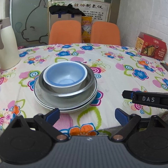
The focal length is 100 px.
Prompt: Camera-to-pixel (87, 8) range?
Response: ~44.5 in.

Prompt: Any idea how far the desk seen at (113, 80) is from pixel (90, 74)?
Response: ~4.8 in.

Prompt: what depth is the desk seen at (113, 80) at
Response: ~13.3 in.

